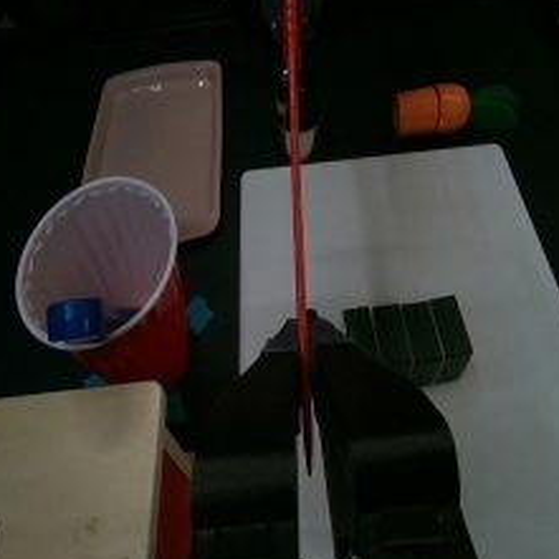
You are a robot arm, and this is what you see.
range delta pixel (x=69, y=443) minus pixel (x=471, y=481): -3.1in.
